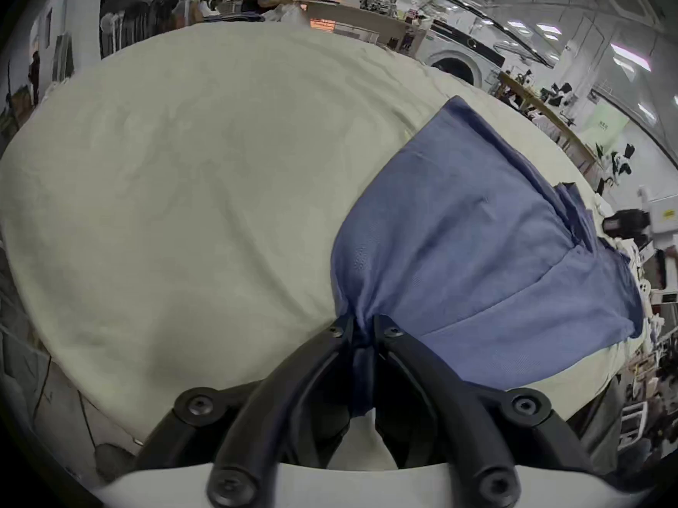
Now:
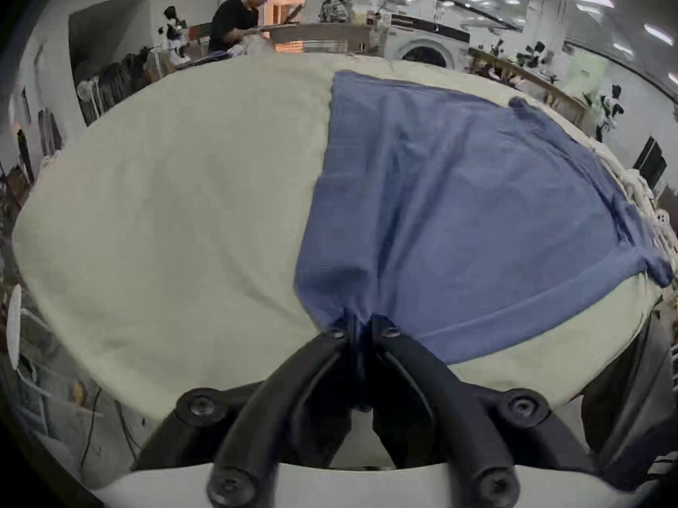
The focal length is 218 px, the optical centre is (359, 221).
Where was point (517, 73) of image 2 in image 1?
[537, 107]
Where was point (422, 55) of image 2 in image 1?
[451, 66]
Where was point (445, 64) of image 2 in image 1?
[473, 81]
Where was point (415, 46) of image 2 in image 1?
[448, 57]
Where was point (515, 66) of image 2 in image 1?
[537, 100]
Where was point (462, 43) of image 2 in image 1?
[494, 66]
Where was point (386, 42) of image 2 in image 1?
[421, 45]
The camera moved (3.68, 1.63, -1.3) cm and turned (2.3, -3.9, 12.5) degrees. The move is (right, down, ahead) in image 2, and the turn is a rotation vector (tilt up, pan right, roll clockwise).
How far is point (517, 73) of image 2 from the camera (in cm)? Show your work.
Match in image 1: (537, 107)
Lens distortion: too large to triangulate
Depth by eye ≈ 115.6 cm
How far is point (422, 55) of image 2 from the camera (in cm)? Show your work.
Match in image 1: (451, 66)
Lens distortion: too large to triangulate
Depth by eye ≈ 120.3 cm
